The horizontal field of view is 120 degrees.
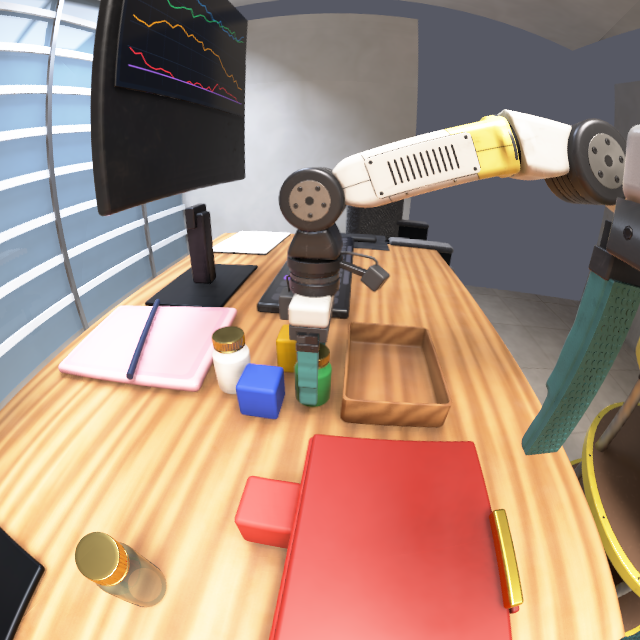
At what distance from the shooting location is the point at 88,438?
35.4 centimetres

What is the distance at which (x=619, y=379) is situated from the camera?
1.50 m

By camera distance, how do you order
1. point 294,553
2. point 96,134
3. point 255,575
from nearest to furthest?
point 294,553 < point 255,575 < point 96,134

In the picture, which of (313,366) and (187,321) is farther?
(187,321)

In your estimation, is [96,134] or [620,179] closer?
[620,179]

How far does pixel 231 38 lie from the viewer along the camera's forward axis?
639 mm

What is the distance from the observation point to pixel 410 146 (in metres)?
0.26

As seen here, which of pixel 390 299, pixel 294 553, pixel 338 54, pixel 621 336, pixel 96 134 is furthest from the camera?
pixel 338 54

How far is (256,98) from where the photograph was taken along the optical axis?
206.5cm

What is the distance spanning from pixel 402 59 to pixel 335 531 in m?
2.83

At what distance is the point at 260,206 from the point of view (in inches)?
100.29

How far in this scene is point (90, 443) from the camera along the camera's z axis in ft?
1.14

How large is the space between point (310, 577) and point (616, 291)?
0.24 m

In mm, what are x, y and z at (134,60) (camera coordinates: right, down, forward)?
(-339, -474, 338)

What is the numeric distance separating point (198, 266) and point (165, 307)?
0.18m

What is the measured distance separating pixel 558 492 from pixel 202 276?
93.8 centimetres

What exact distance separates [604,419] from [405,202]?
7.480 ft

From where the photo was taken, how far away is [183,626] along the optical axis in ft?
0.54

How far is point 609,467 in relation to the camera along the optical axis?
13.86 inches

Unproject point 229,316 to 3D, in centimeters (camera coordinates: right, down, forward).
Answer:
(-20.2, -0.8, 66.0)

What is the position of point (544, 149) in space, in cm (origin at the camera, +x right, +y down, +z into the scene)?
(23.7, -18.0, 22.5)

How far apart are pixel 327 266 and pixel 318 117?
7.800ft

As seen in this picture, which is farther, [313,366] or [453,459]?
[313,366]
